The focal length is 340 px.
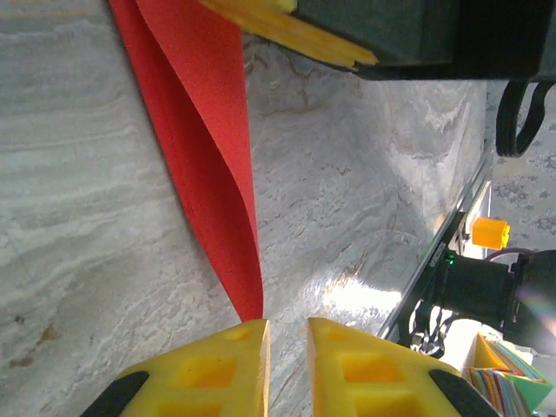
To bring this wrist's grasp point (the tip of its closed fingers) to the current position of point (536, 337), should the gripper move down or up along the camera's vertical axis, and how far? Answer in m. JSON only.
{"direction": "down", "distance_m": 0.076}

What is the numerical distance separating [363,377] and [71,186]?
0.275 ft

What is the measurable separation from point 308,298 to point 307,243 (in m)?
0.031

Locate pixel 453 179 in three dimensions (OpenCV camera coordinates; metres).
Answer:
(0.198, -0.034, 0.390)

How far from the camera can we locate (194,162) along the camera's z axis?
0.111 metres

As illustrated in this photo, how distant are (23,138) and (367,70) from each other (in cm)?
10.2

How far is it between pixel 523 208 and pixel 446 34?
0.629 metres

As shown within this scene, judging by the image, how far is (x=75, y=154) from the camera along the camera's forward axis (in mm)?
86

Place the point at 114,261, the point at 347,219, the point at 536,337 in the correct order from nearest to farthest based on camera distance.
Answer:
the point at 114,261
the point at 347,219
the point at 536,337

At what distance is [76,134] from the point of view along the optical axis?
0.086m

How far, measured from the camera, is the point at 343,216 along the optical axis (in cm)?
20.0

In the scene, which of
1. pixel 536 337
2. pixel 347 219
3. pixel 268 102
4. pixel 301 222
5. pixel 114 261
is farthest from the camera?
pixel 536 337

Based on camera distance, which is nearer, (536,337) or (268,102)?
(268,102)

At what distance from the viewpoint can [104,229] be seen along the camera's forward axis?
0.094 metres

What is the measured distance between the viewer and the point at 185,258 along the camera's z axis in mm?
117

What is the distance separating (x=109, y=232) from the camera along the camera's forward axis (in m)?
0.096

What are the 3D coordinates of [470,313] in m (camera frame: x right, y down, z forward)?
(0.189, 0.104, 0.339)

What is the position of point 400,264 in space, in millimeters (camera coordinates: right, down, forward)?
(101, 47, 289)

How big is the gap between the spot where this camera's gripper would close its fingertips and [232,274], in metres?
0.041

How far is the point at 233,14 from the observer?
0.098 m

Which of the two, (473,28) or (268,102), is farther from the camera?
(268,102)

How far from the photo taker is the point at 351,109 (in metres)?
0.189

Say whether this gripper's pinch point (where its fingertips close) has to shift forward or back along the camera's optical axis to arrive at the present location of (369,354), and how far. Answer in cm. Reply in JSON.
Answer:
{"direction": "back", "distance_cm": 2.2}

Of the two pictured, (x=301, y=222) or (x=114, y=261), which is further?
(x=301, y=222)

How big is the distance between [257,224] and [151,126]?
59 millimetres

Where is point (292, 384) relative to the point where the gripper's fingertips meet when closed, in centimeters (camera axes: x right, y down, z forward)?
(0.4, 5.9, 8.8)
